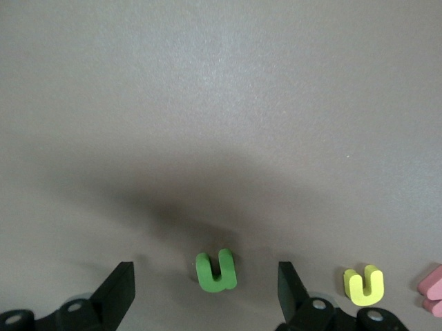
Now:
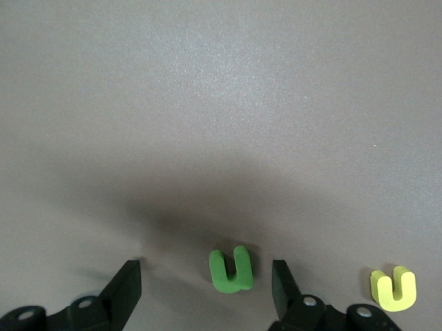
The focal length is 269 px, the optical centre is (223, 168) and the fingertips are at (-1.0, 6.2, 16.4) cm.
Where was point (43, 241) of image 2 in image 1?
[43, 236]
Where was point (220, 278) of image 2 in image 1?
[206, 279]
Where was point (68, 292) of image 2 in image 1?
[67, 286]
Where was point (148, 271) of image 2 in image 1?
[143, 266]
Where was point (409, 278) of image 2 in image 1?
[378, 276]
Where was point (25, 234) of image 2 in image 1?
[25, 229]
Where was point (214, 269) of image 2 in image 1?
[200, 270]
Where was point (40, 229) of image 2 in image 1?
[39, 225]
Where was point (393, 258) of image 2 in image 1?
[364, 258]
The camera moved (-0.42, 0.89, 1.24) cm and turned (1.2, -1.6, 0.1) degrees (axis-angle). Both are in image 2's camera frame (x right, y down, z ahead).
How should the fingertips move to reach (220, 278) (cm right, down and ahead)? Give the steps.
Same point in image 1: (206, 279)
Lens distortion: small
With the camera's turn undone = (206, 279) rotated by (-1.2, 1.6, -0.1) degrees = (214, 286)
Disparity in y = 286 - 278 = 8 px, too small to triangulate
Depth: about 15.1 cm
Right of the camera = (x - centre x) * depth / focal length = (220 - 223) * 15.1 / 269 = -0.2 cm
Down from the camera = (y - centre y) * depth / focal length = (278 - 168) * 15.1 / 269 = 6.2 cm
Offset = (right, down, depth) - fingertips = (-0.2, 6.2, 15.1) - (-1.0, 6.2, 16.4) = (0.8, 0.0, -1.3) cm
Is that point where the fingertips would close? yes
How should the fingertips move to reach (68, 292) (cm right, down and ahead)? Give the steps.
Same point in image 1: (67, 286)
Lens distortion: small
With the camera's turn undone = (67, 286) rotated by (-1.2, 1.6, -0.1) degrees = (76, 291)
Disparity in x = 76 - 68 = 8 px, too small to triangulate
Depth: about 15.4 cm
Right of the camera: about -9.0 cm
Down from the camera: about 7.2 cm
Offset = (right, down, depth) - fingertips = (-9.0, 7.2, 15.4) - (-1.0, 6.2, 16.4) = (-8.0, 1.0, -1.0) cm
Is that point where the fingertips would close? no
